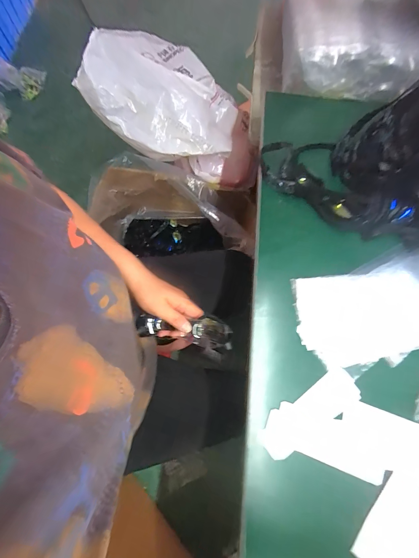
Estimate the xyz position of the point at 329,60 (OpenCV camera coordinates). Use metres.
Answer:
(0.238, -0.433, 0.505)

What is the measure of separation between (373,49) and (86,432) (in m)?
0.745

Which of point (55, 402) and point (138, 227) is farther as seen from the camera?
point (138, 227)

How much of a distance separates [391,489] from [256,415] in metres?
0.180

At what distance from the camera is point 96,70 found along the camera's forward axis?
0.691 meters

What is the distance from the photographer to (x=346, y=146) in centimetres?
48.5

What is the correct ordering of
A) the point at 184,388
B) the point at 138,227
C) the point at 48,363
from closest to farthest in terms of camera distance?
the point at 48,363, the point at 184,388, the point at 138,227

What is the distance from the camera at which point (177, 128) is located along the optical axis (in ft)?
2.484

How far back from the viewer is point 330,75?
53.1cm

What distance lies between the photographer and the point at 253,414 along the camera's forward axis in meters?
0.336

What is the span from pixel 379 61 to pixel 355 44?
0.231ft

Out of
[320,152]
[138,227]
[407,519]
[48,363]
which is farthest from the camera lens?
[138,227]

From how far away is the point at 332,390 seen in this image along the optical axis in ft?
1.114

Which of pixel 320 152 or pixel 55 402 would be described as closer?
pixel 55 402

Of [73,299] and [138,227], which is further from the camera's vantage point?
[138,227]

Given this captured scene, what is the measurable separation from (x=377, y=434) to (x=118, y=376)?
1.088ft

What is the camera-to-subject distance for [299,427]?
32.4 centimetres

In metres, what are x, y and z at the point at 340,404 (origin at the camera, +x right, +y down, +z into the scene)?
(0.172, 0.165, 0.335)

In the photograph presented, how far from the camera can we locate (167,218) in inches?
42.60

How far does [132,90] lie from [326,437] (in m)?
0.908

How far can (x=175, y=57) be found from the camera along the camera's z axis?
806 millimetres

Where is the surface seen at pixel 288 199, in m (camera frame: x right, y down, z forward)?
(0.142, -0.144, 0.461)

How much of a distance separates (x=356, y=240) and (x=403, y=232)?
0.214 feet
